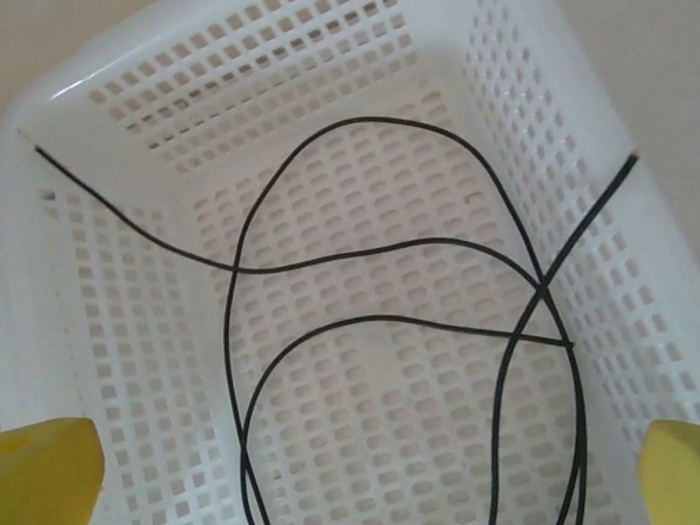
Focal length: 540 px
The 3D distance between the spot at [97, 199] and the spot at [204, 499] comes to 17.0 centimetres.
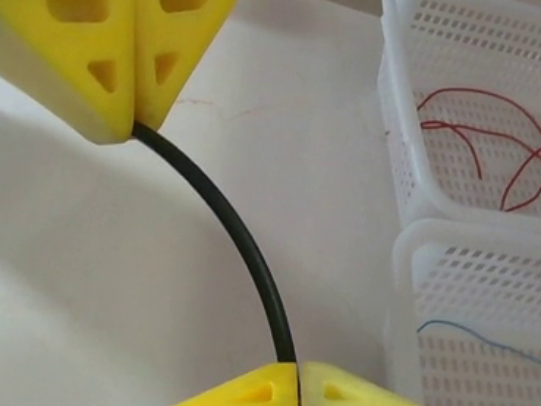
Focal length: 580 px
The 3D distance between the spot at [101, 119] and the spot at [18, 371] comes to 32.7 centimetres.
